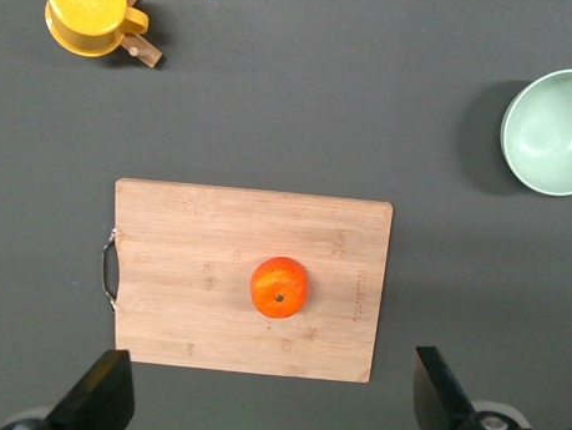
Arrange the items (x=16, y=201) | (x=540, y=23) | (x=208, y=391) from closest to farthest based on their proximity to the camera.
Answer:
1. (x=540, y=23)
2. (x=16, y=201)
3. (x=208, y=391)

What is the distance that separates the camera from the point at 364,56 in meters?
0.541

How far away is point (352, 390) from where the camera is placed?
64.6 centimetres

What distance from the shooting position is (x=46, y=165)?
0.589 metres

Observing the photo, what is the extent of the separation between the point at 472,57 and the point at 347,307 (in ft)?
1.088

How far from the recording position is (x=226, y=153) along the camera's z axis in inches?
22.68

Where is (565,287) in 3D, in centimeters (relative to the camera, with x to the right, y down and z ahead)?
(35.3, 9.2, 59.7)

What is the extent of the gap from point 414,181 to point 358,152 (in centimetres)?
7.6

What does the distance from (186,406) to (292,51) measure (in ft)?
1.578

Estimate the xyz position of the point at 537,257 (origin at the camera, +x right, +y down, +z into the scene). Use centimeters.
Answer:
(31.4, 5.3, 58.9)

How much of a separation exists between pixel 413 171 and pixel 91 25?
37.5 cm

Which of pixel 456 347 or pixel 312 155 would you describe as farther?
pixel 456 347

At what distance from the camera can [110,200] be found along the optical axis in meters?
0.596

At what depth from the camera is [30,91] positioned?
56.8cm

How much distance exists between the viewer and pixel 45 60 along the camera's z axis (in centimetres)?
55.8

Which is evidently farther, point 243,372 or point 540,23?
point 243,372

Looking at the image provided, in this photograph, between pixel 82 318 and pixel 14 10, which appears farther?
pixel 82 318

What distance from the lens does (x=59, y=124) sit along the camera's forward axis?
576 millimetres

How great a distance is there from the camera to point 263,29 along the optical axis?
53.8cm

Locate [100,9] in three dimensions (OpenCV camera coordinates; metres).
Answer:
(-0.172, -0.191, 0.446)

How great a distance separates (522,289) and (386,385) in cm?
21.5

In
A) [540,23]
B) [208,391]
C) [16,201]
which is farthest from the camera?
[208,391]

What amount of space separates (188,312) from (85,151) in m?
0.233
